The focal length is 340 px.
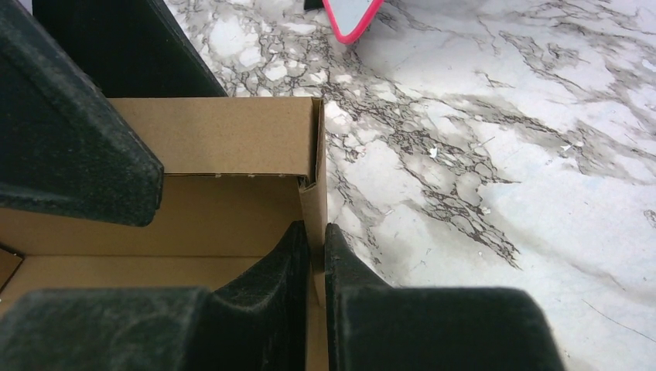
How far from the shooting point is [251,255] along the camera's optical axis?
0.558 feet

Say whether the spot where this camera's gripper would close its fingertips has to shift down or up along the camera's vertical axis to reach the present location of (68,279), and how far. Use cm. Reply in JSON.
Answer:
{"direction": "down", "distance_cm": 3.0}

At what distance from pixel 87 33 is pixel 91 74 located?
0.013 meters

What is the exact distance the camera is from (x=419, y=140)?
0.247 meters

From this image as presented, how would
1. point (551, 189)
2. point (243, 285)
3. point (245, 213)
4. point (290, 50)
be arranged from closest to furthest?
point (243, 285), point (245, 213), point (551, 189), point (290, 50)

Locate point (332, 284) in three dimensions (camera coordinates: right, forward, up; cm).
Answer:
(0.1, 8.3, -2.4)

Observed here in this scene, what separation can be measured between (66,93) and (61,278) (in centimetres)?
17.0

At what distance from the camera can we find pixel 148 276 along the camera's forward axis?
0.173 meters

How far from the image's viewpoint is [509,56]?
0.281 m

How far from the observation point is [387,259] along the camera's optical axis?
0.662 ft

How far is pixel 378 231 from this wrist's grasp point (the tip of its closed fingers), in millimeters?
74

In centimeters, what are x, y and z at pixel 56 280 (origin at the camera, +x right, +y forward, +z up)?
(-14.5, 17.6, -5.0)

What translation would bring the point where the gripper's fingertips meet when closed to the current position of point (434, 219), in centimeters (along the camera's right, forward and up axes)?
(7.1, 6.1, -0.2)

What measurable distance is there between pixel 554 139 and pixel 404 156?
0.101 metres

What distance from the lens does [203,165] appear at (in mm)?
87

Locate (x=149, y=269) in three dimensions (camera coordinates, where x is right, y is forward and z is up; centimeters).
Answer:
(-9.4, 17.4, -4.3)

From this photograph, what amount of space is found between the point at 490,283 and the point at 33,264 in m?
0.250

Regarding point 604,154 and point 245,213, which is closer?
point 245,213

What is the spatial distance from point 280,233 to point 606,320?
167 mm

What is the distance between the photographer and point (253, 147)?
0.089m

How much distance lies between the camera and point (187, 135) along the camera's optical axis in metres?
0.092

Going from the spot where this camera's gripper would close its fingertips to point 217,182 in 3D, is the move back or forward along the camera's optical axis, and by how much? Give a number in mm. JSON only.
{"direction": "back", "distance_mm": 34}

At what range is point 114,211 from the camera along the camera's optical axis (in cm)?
6.2

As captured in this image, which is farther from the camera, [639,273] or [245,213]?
[639,273]

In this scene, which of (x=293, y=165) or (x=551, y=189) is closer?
(x=293, y=165)

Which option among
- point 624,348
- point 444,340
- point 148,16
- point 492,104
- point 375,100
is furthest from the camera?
point 375,100

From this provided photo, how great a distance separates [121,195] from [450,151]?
0.217 meters
